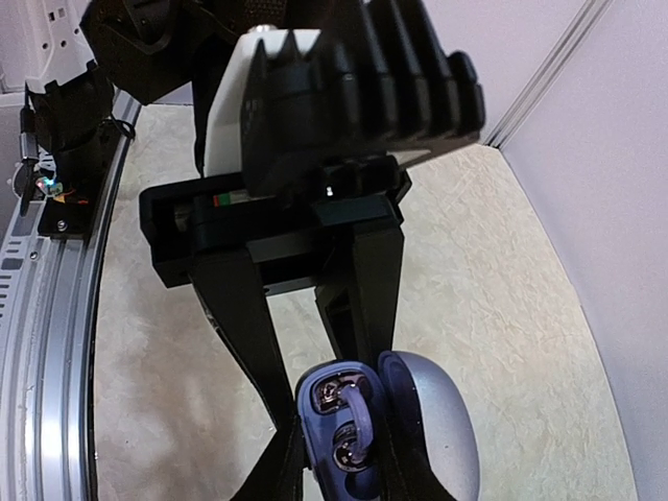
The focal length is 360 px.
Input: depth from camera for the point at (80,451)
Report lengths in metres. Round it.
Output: 0.22m
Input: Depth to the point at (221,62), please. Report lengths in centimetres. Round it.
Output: 15cm
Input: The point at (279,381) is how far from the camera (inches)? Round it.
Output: 4in
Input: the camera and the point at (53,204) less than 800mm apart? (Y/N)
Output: Y
